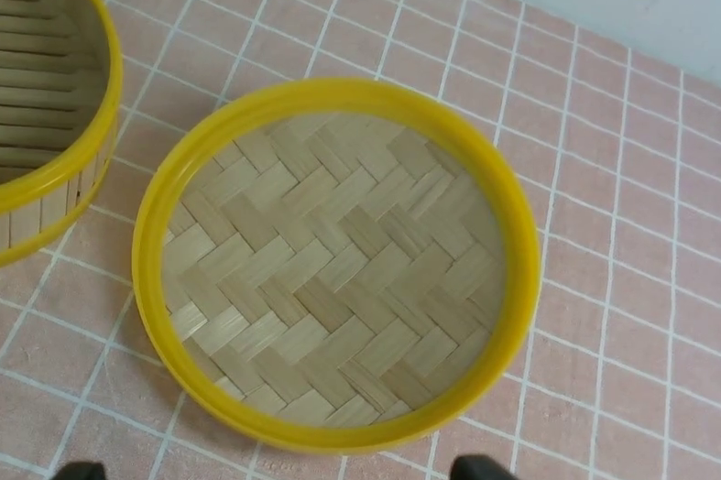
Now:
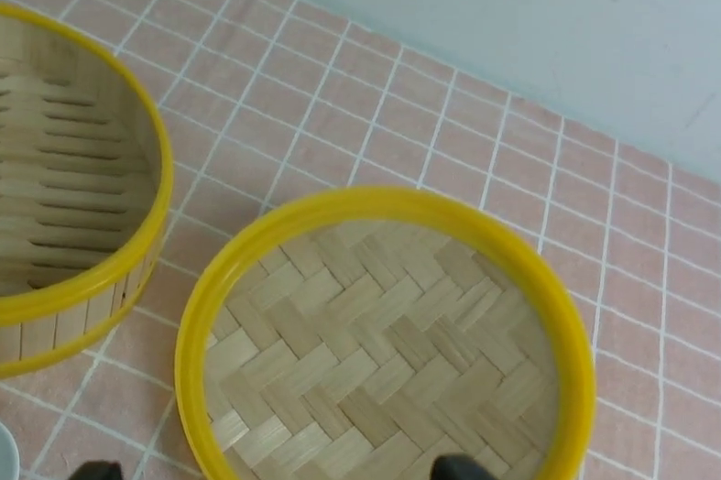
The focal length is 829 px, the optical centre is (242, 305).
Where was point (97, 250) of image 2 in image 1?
[48, 149]
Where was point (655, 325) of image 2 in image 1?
[608, 209]
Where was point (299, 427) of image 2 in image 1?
[256, 316]
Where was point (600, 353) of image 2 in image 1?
[552, 237]
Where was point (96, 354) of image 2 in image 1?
[54, 253]
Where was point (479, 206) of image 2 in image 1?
[437, 96]
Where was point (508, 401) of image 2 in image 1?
[457, 284]
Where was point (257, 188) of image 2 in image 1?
[213, 82]
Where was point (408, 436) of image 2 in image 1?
[361, 321]
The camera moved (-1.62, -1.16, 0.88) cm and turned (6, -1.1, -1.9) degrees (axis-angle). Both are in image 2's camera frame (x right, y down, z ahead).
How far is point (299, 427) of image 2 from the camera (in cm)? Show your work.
Match in image 1: (256, 316)
Lens distortion: small
Without the rotation = (256, 316) rotated by (-6, 1.1, 1.9) degrees = (270, 404)
Shift in x = 270 - 299 = -29 px
Pixels from centre = 270 - 242 = 28 px
Depth = (focal length × move right - pixels from centre × move ahead) / shift = (829 × (-1.62) - 28 × 0.88) / (-29) = (-1342.98 - 24.64) / (-29) = -1367.62 / (-29) = 47.2 cm
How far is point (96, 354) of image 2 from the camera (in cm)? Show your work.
Match in image 1: (54, 253)
Lens distortion: small
Without the rotation = (54, 253) rotated by (-6, 1.1, 1.9) degrees = (71, 334)
Shift in x = 71 - 96 = -25 px
Pixels from centre = 71 - 242 = -171 px
Depth = (focal length × move right - pixels from centre × move ahead) / shift = (829 × (-1.62) - (-171) × 0.88) / (-25) = (-1342.98 - (-150.48)) / (-25) = -1192.5 / (-25) = 47.7 cm
